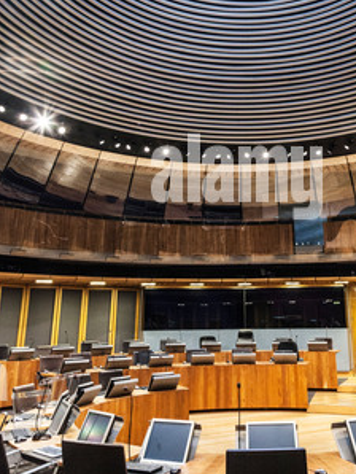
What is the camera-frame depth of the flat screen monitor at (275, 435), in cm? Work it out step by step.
Edges: (245, 435), (297, 435)
Physical span across the line of sight ≈ 35.8 cm
Apparent span = 297 - 245 = 52 px
Focal length ≈ 440 px
Depth = focal length × physical span / apparent span = 440 × 35.8 / 52 = 302.9 cm
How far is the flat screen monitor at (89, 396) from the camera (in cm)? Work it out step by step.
Edges: (74, 392), (100, 392)
Physical span across the line of sight ≈ 26.7 cm
Apparent span = 100 - 74 = 26 px
Depth = focal length × physical span / apparent span = 440 × 26.7 / 26 = 451.8 cm
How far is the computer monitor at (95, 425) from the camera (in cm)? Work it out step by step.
Edges: (101, 411), (91, 442)
Physical span across the line of sight ≈ 25.6 cm
Apparent span = √((101 - 91)² + (442 - 411)²) = 33 px
Depth = focal length × physical span / apparent span = 440 × 25.6 / 33 = 341.3 cm
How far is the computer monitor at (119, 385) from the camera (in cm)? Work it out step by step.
Edges: (106, 388), (137, 384)
Physical span across the line of sight ≈ 36.4 cm
Apparent span = √((137 - 106)² + (388 - 384)²) = 31 px
Depth = focal length × physical span / apparent span = 440 × 36.4 / 31 = 516.6 cm
